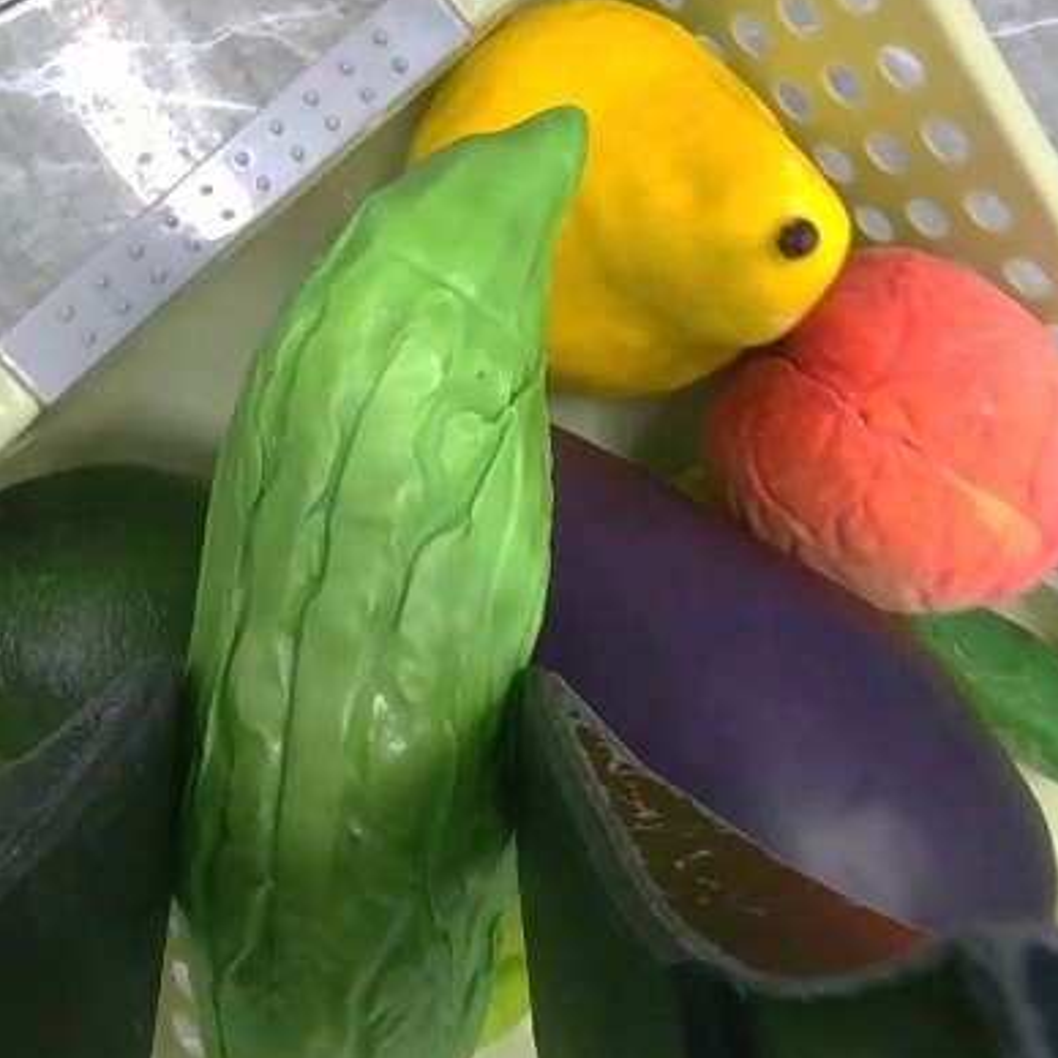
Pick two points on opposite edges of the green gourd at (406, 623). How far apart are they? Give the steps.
Actual size ~ 4.0 cm
Edge pixels: (197, 599), (533, 638)
Apparent size = sqrt((533 - 197)**2 + (638 - 599)**2) = 338 px
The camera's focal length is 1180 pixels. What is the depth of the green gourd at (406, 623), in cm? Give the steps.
Distance = focal length * actual size / apparent size = 1180 * 4.0 / 338 = 14.0 cm
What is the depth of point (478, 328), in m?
0.134
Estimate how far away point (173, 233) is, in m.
0.163
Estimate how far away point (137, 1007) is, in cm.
11.5
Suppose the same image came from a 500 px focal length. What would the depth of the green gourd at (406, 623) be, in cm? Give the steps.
Distance = focal length * actual size / apparent size = 500 * 4.0 / 338 = 5.9 cm
